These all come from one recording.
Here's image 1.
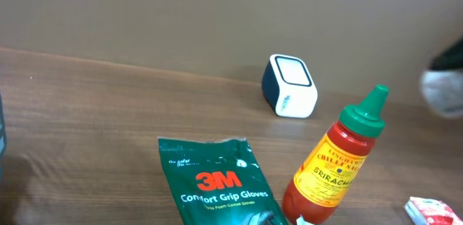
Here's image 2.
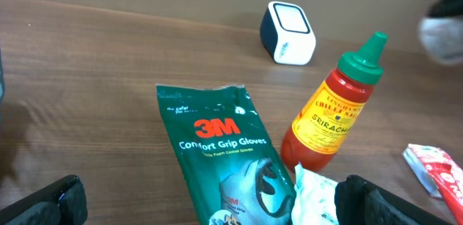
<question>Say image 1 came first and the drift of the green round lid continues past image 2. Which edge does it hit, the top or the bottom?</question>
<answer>the top</answer>
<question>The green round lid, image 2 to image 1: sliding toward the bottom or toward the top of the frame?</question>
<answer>toward the bottom</answer>
